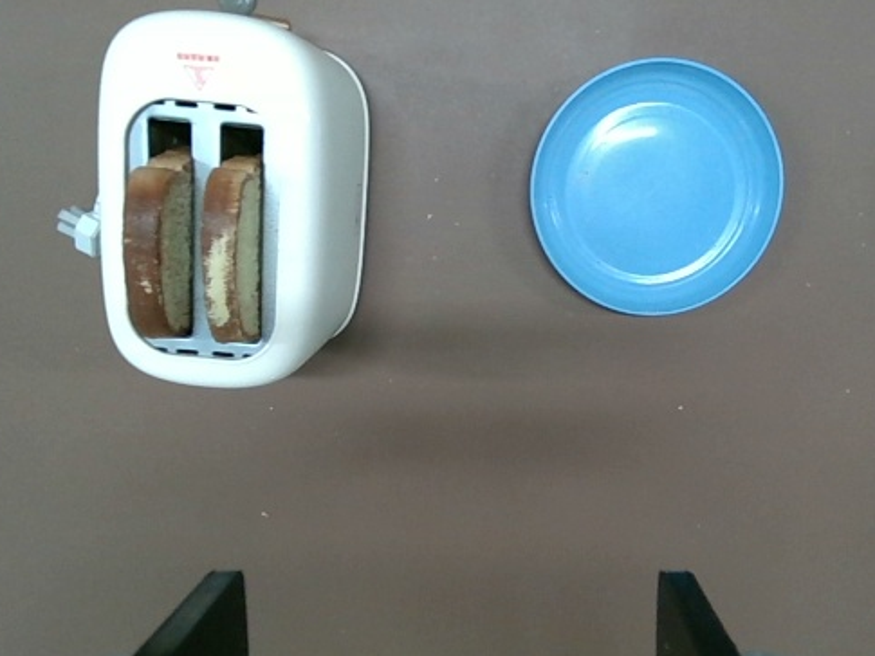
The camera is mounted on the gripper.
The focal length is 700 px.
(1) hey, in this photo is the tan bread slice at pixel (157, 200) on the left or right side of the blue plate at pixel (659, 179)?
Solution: left
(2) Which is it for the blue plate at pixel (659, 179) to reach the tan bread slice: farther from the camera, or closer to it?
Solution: closer
